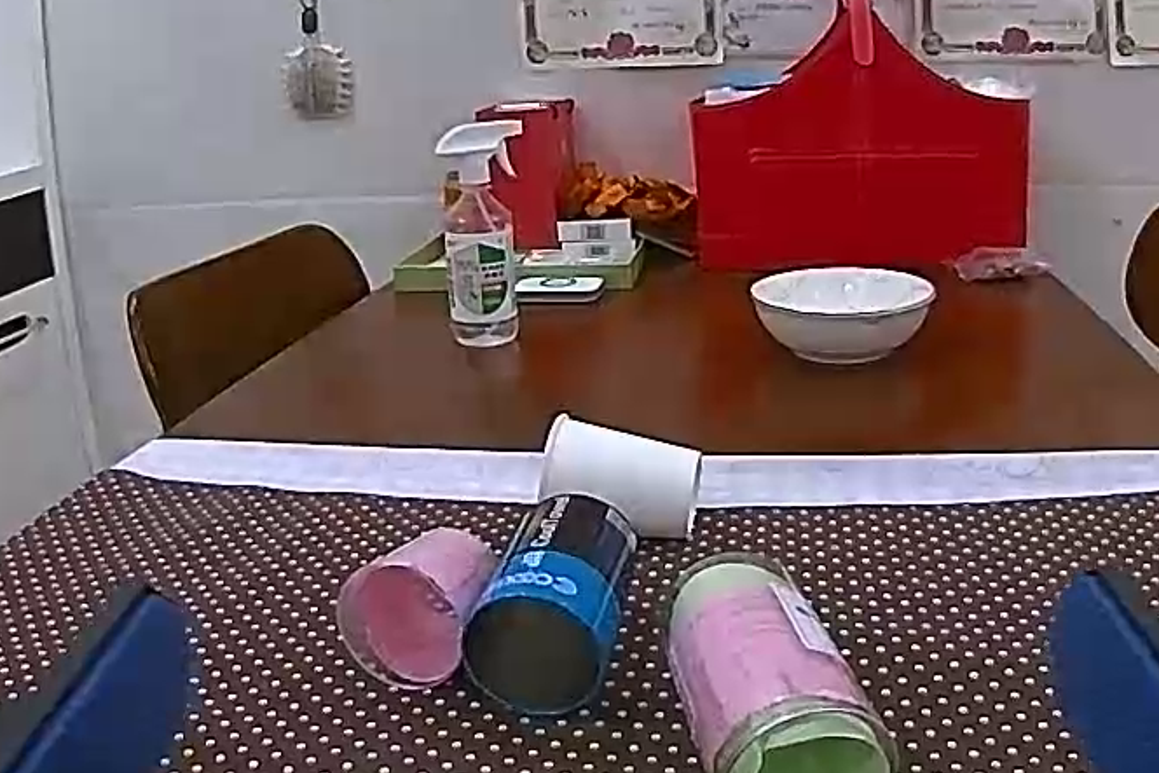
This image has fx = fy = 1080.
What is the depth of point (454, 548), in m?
0.518
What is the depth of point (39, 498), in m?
1.581
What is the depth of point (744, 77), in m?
1.485
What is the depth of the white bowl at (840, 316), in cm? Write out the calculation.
Actual size ≈ 14.9 cm
Edges: (760, 315), (925, 315)
Size in pixels = 925 − 760 = 165 px
Distance from the camera = focal length × actual size / size in pixels = 1080 × 14.9 / 165 = 97.5 cm
